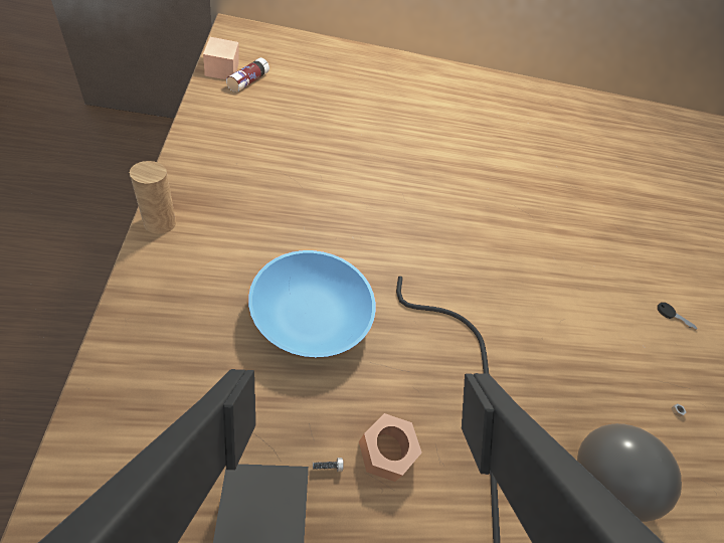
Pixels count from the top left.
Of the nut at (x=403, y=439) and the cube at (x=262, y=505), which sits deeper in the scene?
the nut
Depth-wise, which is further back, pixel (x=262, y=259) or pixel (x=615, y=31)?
pixel (x=615, y=31)
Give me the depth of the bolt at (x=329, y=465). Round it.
approximately 31 cm
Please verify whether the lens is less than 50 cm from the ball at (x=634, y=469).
yes
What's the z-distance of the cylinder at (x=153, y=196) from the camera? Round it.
approximately 37 cm
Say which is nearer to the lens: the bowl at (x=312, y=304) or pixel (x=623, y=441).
pixel (x=623, y=441)
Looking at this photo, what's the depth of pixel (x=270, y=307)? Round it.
approximately 37 cm
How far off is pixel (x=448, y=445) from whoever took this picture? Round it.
approximately 34 cm
